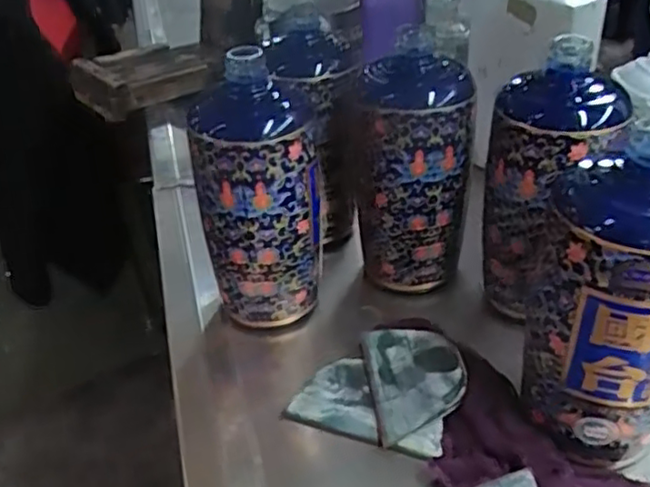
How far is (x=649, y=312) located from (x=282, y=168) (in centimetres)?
21.9

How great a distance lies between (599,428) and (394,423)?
0.114 meters

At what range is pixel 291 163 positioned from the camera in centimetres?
41.3

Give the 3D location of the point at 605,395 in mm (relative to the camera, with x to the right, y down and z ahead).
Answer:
(142, 77, 339)

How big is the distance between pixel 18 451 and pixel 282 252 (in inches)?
35.27

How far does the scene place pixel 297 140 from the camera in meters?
0.412

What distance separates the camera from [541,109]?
0.414m

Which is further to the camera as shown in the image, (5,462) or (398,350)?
(5,462)

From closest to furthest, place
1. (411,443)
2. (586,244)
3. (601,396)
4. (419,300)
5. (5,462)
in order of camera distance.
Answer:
(586,244) → (601,396) → (411,443) → (419,300) → (5,462)

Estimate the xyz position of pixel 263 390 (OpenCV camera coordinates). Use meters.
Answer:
(-0.043, 0.101, 0.460)

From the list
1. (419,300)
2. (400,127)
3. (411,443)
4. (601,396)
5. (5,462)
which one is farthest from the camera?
(5,462)

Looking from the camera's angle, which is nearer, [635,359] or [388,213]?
[635,359]

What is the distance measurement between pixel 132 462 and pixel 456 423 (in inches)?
33.50

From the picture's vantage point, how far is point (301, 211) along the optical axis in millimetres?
436

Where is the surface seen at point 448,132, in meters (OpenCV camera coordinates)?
(0.081, -0.073, 0.440)

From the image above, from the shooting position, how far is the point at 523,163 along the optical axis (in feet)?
1.350

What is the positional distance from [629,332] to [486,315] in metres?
0.205

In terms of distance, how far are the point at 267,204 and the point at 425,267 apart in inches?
5.39

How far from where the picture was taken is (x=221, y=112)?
1.379ft

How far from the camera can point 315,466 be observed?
39.0cm

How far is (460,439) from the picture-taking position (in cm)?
38.9

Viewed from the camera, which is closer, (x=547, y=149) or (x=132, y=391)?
(x=547, y=149)

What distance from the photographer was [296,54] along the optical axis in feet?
1.638
